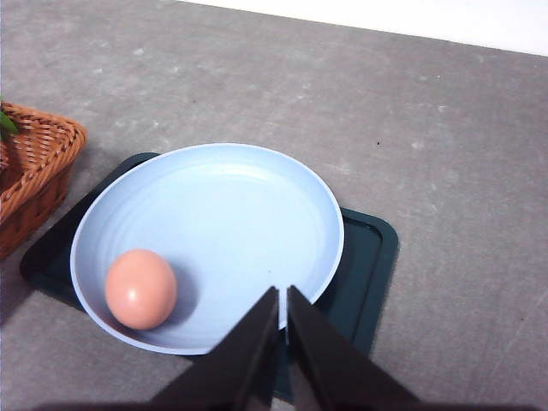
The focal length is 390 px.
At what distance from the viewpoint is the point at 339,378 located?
72mm

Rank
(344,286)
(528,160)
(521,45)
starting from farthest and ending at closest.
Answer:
1. (521,45)
2. (528,160)
3. (344,286)

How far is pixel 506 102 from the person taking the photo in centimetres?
46.4

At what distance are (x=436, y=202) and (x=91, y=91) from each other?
42.2cm

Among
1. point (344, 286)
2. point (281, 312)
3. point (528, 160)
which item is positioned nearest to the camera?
point (281, 312)

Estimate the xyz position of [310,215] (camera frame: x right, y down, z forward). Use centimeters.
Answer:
(2.4, 0.9, 31.8)

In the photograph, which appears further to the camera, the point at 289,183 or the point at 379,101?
the point at 379,101

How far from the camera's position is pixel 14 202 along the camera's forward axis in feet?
0.88

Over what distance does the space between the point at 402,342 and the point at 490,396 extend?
5.8 centimetres

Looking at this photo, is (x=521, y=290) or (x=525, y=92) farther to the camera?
(x=525, y=92)

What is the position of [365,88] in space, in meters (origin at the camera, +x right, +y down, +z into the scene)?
(0.105, -0.146, 0.488)

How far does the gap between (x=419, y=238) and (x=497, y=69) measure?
1.097 feet

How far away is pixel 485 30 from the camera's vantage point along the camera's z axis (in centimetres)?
54.8

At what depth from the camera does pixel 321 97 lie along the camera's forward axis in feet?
1.56

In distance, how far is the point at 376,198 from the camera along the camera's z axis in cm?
35.6

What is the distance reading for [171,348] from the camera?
0.23 m

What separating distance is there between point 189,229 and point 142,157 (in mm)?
112

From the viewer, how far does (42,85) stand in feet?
1.62

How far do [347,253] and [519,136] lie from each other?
0.843 ft

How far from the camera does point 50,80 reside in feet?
1.65

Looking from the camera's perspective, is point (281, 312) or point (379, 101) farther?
point (379, 101)

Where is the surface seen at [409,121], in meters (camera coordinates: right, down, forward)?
(0.145, -0.094, 0.440)

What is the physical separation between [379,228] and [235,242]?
4.69 inches
